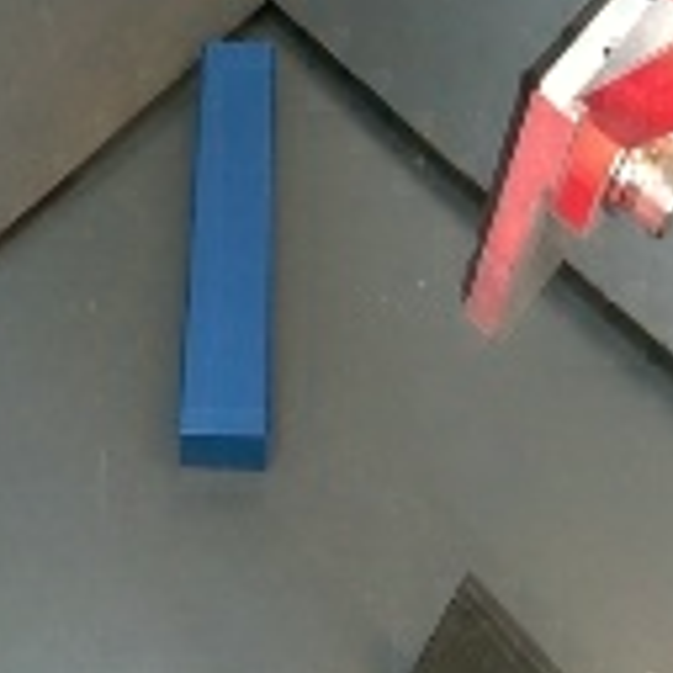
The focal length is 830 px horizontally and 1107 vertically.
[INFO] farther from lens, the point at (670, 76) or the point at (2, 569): The point at (2, 569).
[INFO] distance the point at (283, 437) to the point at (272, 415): 7 mm.
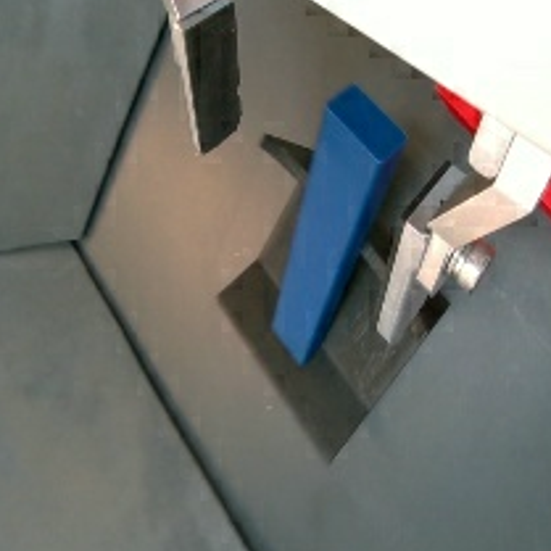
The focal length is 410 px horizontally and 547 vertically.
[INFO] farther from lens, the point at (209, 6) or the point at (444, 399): The point at (444, 399).
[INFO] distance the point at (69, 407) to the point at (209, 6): 332 mm.
